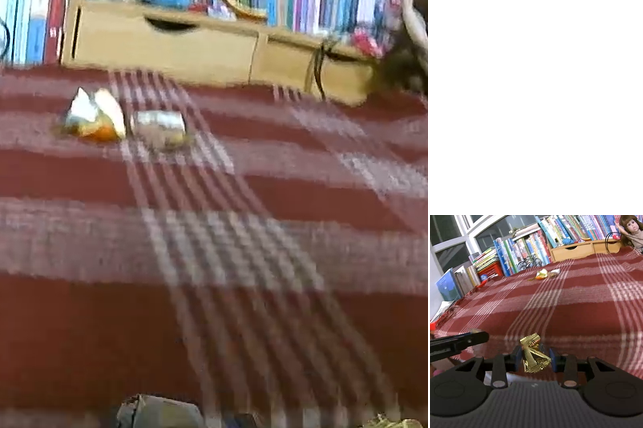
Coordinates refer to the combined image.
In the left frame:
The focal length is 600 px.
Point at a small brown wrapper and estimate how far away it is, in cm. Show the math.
Pixel: (162, 131)
Edges: (131, 129), (187, 129)
Size in pixels = 187 - 131 = 56 px
True size ≈ 4.4 cm
Depth = focal length · true size / size in pixels = 600 · 4.4 / 56 = 47.1 cm
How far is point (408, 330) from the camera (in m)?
0.283
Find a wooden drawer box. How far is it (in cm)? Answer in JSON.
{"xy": [172, 35], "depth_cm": 70.8}
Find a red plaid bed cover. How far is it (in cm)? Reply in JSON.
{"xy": [28, 275], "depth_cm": 26.4}
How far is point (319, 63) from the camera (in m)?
0.757
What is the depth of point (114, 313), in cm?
25.3
